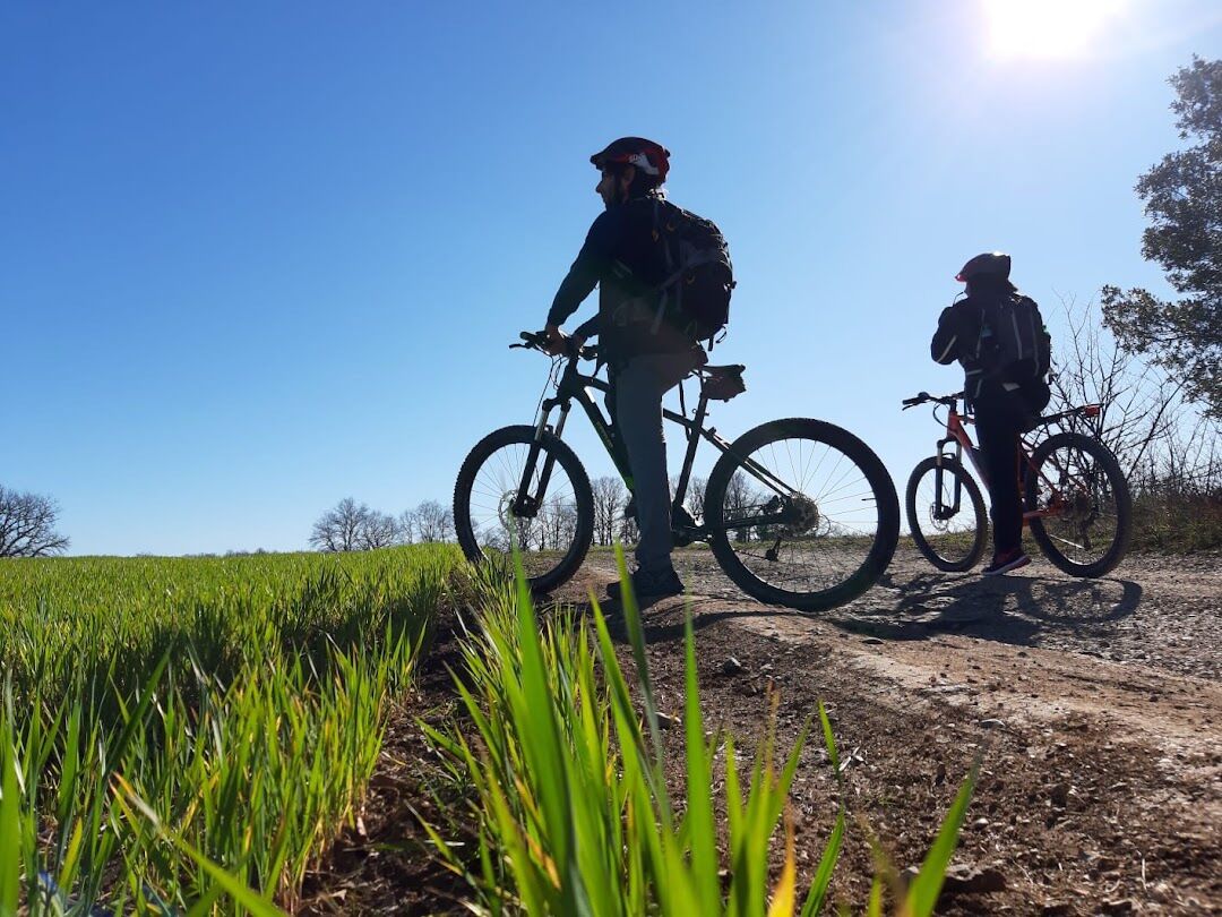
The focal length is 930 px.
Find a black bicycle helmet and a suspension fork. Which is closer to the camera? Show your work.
Black bicycle helmet: at (636, 156), depth ≈ 305.3 cm
Suspension fork: at (533, 457), depth ≈ 355.3 cm
Comparison: 305.3 < 355.3
Closer to the camera: black bicycle helmet
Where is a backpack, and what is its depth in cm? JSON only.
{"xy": [693, 273], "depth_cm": 288.4}
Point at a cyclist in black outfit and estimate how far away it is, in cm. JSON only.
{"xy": [630, 339], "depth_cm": 298.3}
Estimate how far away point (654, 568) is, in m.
2.983
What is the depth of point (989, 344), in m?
4.064
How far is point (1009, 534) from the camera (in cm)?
387.7
